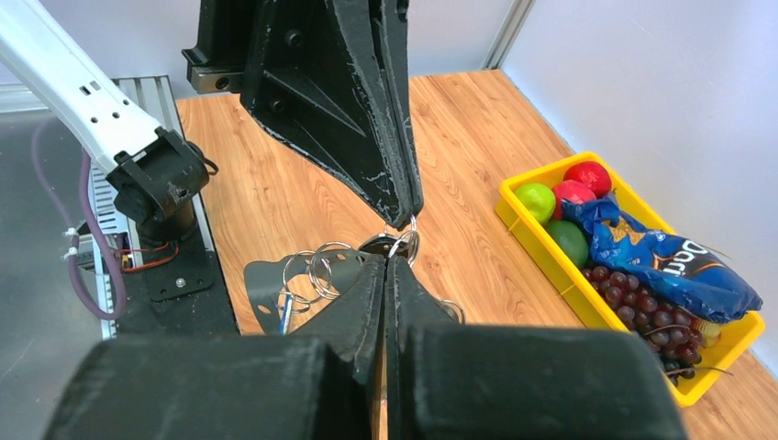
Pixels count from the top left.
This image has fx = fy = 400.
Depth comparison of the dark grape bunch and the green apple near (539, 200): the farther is the green apple.
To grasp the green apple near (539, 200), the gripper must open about 6 centimetres.
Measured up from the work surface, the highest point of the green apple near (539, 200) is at 7 centimetres.
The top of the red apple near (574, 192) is 8 centimetres above the work surface.
